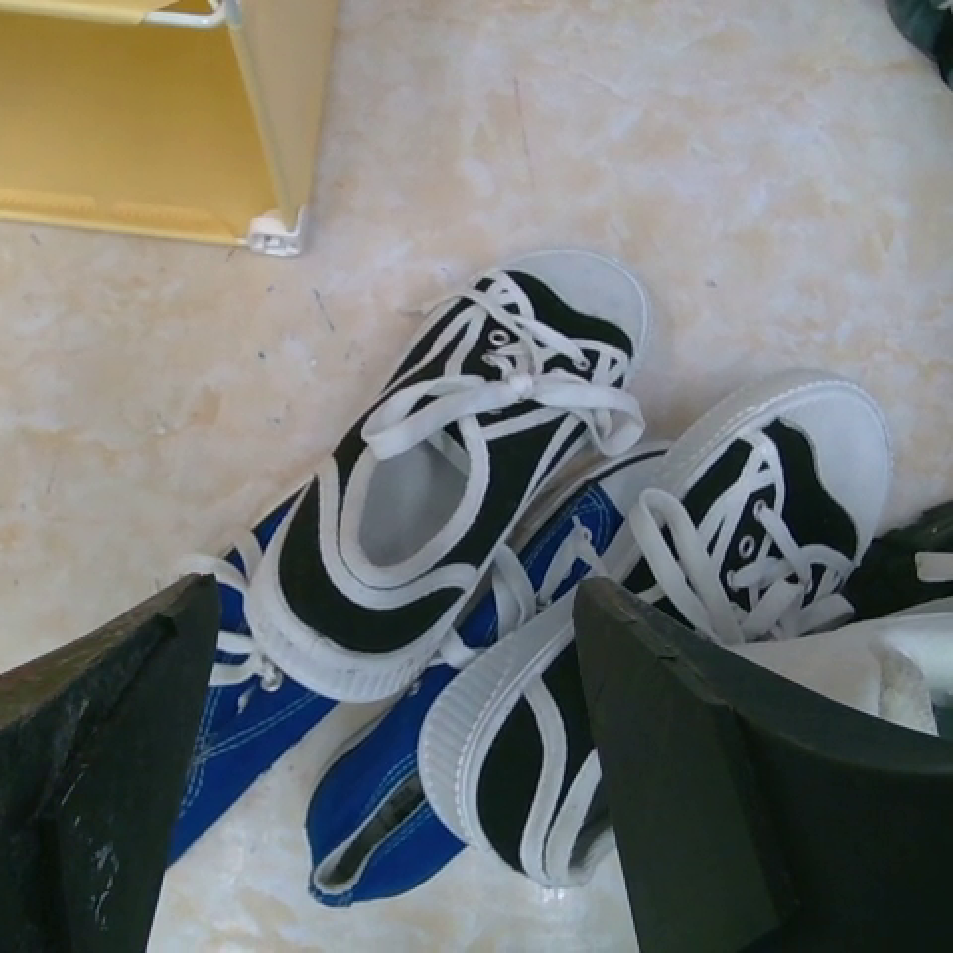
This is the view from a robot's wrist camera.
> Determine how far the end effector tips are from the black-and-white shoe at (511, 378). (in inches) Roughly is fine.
6
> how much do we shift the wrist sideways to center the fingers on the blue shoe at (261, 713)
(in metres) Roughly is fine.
left by 0.06
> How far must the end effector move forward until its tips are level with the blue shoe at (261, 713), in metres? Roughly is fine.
0.05
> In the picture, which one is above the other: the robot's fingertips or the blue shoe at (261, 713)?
the robot's fingertips
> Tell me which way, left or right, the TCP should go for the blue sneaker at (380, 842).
left
